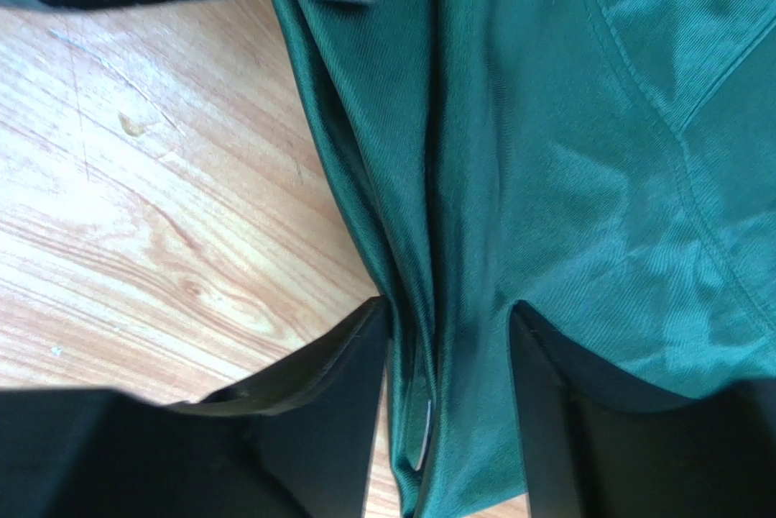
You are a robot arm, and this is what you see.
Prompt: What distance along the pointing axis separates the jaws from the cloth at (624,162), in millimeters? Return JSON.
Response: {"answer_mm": 48}

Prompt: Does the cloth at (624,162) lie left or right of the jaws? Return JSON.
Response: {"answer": "right"}

